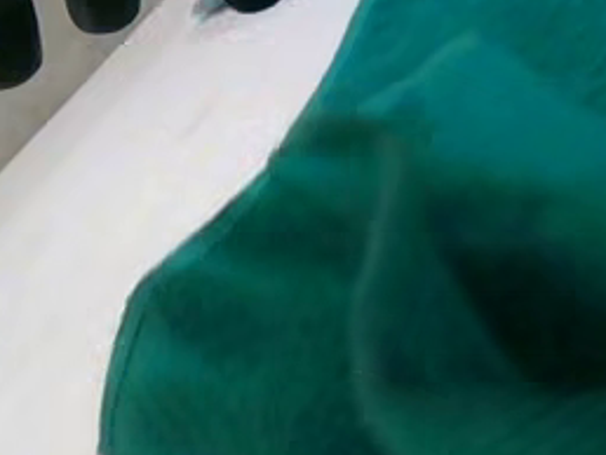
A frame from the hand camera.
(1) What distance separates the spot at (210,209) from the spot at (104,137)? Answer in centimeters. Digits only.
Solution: 24.4
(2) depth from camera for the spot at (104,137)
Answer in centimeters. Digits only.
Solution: 57.8
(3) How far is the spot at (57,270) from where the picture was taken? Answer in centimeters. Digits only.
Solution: 42.5
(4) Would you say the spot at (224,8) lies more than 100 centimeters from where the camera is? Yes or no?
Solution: No
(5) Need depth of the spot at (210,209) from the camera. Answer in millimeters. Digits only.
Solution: 355
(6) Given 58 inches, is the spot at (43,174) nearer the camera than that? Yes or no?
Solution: Yes
